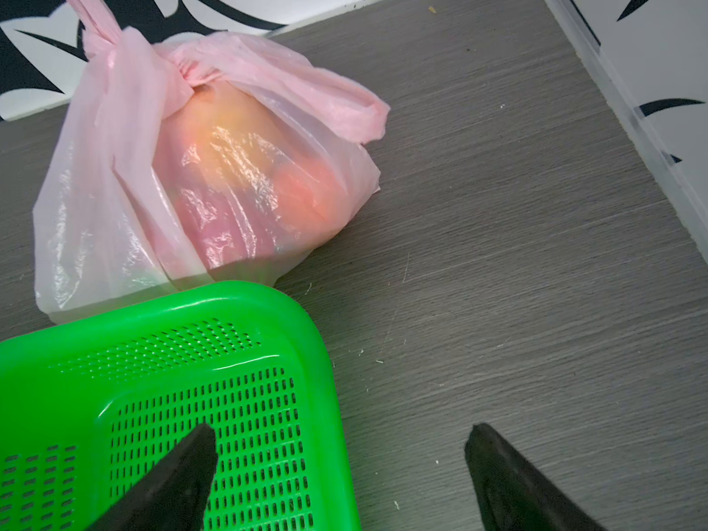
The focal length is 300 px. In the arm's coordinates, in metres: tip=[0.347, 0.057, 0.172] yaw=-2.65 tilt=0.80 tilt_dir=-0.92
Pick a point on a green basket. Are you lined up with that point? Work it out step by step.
Green basket: pixel (63, 412)
Going straight down, the gripper lands at: (383, 397)
Offset right in the picture ≈ -0.252 m
Offset up in the picture ≈ -0.013 m
Picture right, in the arm's axes = (cos(yaw), sin(yaw)) = (cos(-2.65), sin(-2.65)) = (-0.882, -0.472)
Picture up, in the arm's axes = (-sin(yaw), cos(yaw)) = (0.472, -0.882)
Move = offset right * picture right + offset up * picture up = -0.252 * (-0.882, -0.472) + (-0.013) * (0.472, -0.882) = (0.216, 0.130) m
New position = tip + move = (0.347, 0.057) + (0.216, 0.130) = (0.563, 0.187) m
Distance to move = sqrt(0.216^2 + 0.130^2) = 0.252 m
Lined up (within 0.02 m)? 0.252 >= 0.02, so no
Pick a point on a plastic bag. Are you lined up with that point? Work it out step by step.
Plastic bag: pixel (213, 168)
Going straight down, the gripper lands at: (383, 397)
Offset right in the picture ≈ -0.102 m
Offset up in the picture ≈ 0.138 m
Picture right, in the arm's axes = (cos(yaw), sin(yaw)) = (cos(-2.65), sin(-2.65)) = (-0.882, -0.472)
Picture up, in the arm's axes = (-sin(yaw), cos(yaw)) = (0.472, -0.882)
Move = offset right * picture right + offset up * picture up = -0.102 * (-0.882, -0.472) + 0.138 * (0.472, -0.882) = (0.155, -0.074) m
New position = tip + move = (0.347, 0.057) + (0.155, -0.074) = (0.502, -0.017) m
Distance to move = sqrt(0.155^2 + (-0.074)^2) = 0.172 m
Lined up (within 0.02 m)? 0.172 >= 0.02, so no
